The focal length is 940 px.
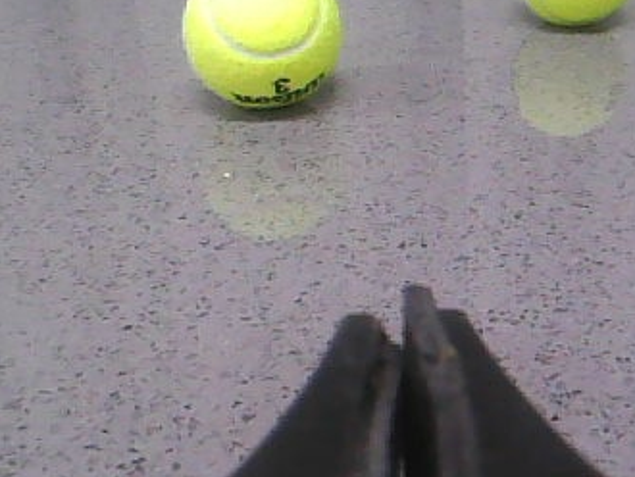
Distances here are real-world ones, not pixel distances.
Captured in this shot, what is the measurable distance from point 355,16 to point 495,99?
0.509 feet

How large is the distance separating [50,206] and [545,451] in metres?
0.289

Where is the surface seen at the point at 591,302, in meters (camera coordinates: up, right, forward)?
(-0.019, 0.080, 0.273)

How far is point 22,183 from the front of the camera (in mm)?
365

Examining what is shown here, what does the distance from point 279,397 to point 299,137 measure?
16.4 centimetres

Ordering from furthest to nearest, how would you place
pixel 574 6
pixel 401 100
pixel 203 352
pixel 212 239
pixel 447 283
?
pixel 574 6, pixel 401 100, pixel 212 239, pixel 447 283, pixel 203 352

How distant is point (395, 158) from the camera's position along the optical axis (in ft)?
1.204

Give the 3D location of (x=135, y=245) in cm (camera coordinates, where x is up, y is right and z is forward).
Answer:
(-0.2, -5.9, 31.9)

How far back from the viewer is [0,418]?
24.7cm

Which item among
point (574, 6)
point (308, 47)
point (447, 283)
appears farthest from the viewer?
point (574, 6)

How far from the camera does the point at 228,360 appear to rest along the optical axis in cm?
26.0

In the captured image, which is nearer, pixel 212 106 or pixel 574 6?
pixel 212 106

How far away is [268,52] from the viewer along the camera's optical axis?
38.4 centimetres

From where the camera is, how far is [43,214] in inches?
13.45

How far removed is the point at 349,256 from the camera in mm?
304

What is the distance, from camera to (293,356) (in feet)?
0.853

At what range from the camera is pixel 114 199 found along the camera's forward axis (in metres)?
0.349

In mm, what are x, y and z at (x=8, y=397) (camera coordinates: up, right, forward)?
(-40, -78, 253)

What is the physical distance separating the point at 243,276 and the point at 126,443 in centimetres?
7.6

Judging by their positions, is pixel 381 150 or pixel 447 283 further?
pixel 381 150

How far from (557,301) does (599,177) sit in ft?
0.283

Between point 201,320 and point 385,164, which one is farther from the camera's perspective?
point 385,164

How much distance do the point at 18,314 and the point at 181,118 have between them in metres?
0.149
